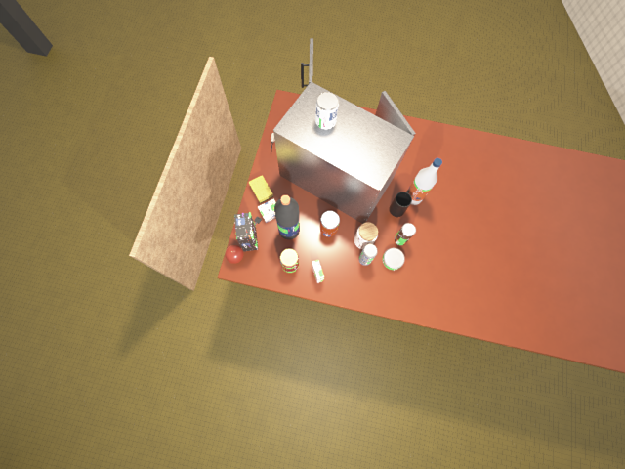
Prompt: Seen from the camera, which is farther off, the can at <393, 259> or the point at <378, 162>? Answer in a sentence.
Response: The more distant is the can at <393, 259>.

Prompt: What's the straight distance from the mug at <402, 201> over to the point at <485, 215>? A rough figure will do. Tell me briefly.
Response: About 37 centimeters.

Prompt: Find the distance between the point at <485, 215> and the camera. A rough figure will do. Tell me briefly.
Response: Maybe 154 centimeters.

